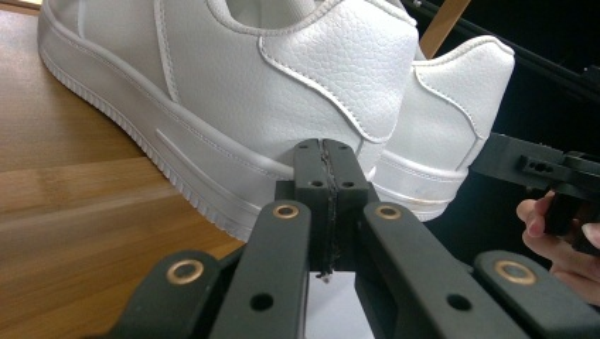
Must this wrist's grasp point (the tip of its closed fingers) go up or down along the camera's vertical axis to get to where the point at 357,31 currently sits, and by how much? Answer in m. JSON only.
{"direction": "up", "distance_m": 0.042}

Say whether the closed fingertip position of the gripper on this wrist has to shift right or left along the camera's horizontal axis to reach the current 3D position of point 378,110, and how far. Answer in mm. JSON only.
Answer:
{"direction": "right", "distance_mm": 26}

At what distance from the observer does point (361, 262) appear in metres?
0.082

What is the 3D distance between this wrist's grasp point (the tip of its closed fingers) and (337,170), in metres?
0.017

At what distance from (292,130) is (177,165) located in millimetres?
63

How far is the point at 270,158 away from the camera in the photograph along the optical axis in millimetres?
119

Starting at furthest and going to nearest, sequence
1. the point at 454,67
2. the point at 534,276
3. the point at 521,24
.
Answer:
the point at 521,24 → the point at 454,67 → the point at 534,276

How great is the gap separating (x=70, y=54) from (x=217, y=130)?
102 mm

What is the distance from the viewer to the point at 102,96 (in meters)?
0.159

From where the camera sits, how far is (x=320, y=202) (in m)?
0.084

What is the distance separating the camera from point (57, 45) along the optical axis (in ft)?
0.547

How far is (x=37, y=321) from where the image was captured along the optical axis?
0.231m

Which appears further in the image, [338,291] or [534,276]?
[338,291]

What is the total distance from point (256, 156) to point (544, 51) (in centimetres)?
116.3

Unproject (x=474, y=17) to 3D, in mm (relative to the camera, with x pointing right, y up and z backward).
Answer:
(583, 509, -1017)

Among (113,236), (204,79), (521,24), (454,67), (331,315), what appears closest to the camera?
(204,79)

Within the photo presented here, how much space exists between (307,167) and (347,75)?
0.038m

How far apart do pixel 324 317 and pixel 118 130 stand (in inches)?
11.44

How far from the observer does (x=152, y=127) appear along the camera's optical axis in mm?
145

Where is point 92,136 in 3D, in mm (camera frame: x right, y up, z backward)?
(-100, 16, -147)

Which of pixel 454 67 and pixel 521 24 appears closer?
pixel 454 67

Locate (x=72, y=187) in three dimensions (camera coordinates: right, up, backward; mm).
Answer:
(-89, -7, -120)

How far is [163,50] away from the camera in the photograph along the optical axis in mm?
132

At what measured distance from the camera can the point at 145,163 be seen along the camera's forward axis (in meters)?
0.147

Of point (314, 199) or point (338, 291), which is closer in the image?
point (314, 199)

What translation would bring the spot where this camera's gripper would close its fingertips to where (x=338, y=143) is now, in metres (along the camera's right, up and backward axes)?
(0.010, 0.005, -0.006)

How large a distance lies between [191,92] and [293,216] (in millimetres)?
86
